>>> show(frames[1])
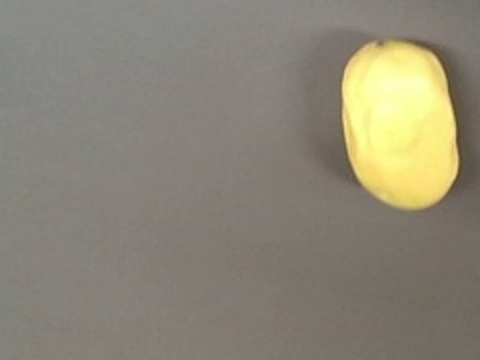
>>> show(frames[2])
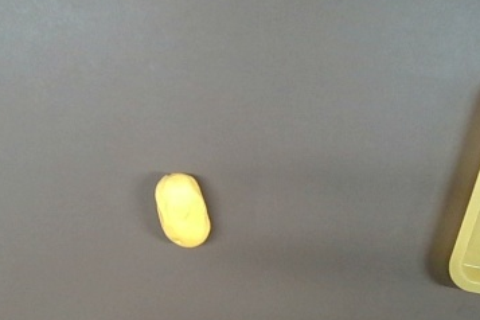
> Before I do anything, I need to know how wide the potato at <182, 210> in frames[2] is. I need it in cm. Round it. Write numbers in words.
five centimetres
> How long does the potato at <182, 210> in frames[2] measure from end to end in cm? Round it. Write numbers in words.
nine centimetres
